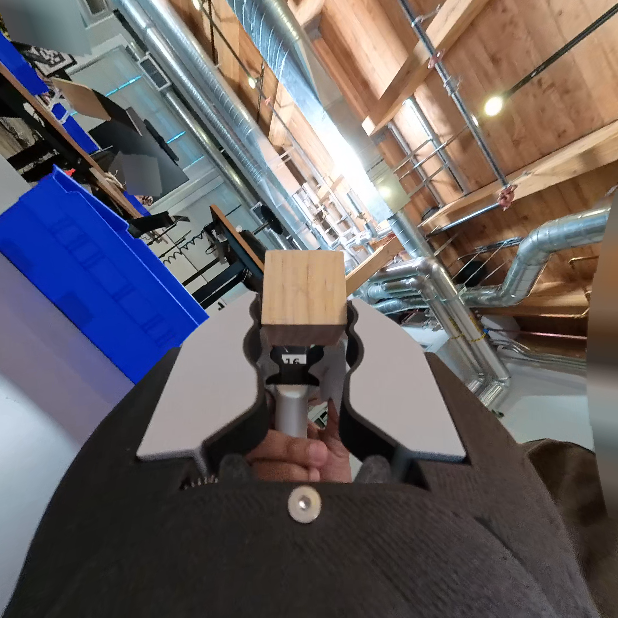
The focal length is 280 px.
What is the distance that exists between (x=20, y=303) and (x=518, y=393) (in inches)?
145.53

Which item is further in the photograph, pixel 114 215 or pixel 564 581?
pixel 114 215

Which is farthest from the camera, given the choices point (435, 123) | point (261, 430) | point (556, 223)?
point (435, 123)

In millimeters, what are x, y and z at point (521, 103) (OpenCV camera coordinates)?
(1606, -1544, 2127)

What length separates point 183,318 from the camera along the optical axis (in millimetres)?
328

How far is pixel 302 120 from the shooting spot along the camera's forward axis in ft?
13.736

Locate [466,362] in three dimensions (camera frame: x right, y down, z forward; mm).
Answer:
(1786, 610, 3096)

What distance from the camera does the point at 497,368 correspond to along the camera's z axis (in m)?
2.849

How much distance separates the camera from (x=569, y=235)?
1709mm

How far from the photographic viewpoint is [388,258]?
131.89 inches

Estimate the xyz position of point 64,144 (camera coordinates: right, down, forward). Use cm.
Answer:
(-184.9, -123.4, 212.3)

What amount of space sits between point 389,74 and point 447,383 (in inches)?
143.70

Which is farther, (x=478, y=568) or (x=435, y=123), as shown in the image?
(x=435, y=123)

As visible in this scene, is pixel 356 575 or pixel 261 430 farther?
pixel 261 430

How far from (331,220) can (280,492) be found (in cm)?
502.5

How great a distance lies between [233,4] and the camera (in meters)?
2.574

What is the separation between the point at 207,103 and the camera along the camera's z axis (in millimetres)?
4988

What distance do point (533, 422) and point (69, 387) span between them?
334.2 cm

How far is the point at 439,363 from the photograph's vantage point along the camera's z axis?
0.086 metres

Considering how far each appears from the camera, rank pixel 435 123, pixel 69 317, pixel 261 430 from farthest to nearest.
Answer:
pixel 435 123 → pixel 69 317 → pixel 261 430

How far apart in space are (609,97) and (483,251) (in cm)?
152.9

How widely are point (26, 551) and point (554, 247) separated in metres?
2.511

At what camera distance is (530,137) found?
7.288 ft
